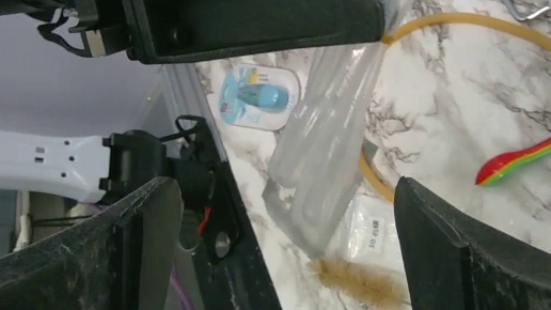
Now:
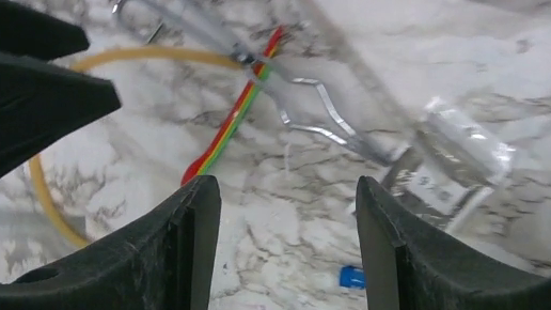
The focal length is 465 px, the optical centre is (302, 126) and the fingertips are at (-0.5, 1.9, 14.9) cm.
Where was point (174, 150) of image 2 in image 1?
[492, 132]
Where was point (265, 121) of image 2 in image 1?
out of view
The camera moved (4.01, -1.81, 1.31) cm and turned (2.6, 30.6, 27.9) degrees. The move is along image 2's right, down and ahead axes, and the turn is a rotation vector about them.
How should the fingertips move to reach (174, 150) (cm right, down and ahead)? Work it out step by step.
In image 1: (492, 132)
Lens distortion: small
With the camera's turn undone = (492, 132) rotated by (-2.6, -30.6, -27.9) degrees = (230, 126)
Disparity in x = 230 − 174 = 56 px
Pixels from centre = 230 − 302 = -72 px
Depth = (focal length × move right − pixels from centre × move ahead) ÷ disparity = (465 × 4.01 − (-72) × 1.31) ÷ 56 = (1864.65 − (-94.32)) ÷ 56 = 1958.97 ÷ 56 = 35.0 cm
Right of the camera = (x − centre x) × depth ÷ focal length = (174 − 302) × 35.0 ÷ 465 = -9.6 cm
Down from the camera = (y − centre y) × depth ÷ focal length = (150 − 126) × 35.0 ÷ 465 = 1.8 cm
Offset = (right, down, depth) − fingertips = (-9.6, 1.8, 35.0) − (-0.5, 1.9, 14.9) = (-9.1, -0.1, 20.1) cm
Between the fingers? no
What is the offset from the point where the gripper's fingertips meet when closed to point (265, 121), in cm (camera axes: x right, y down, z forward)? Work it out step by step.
In image 1: out of view, so can't triangulate
Depth by eye ≈ 31.6 cm
Right of the camera = (x − centre x) × depth ÷ focal length = (265 − 302) × 31.6 ÷ 465 = -2.5 cm
Down from the camera = (y − centre y) × depth ÷ focal length = (121 − 126) × 31.6 ÷ 465 = -0.3 cm
Offset = (right, down, depth) − fingertips = (-2.5, -0.3, 31.6) − (-0.5, 1.9, 14.9) = (-2.0, -2.2, 16.7) cm
Between the fingers? no
